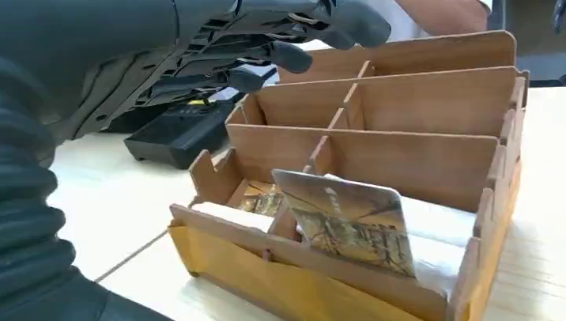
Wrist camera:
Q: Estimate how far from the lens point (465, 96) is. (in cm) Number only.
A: 22.6
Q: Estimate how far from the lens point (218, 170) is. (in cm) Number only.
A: 30.8
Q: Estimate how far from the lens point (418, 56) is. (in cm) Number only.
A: 26.1
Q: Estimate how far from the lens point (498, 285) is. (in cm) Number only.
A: 21.5
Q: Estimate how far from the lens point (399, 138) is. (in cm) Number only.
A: 21.3
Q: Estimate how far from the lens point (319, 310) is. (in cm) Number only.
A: 20.1
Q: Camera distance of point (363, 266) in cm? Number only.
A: 16.1
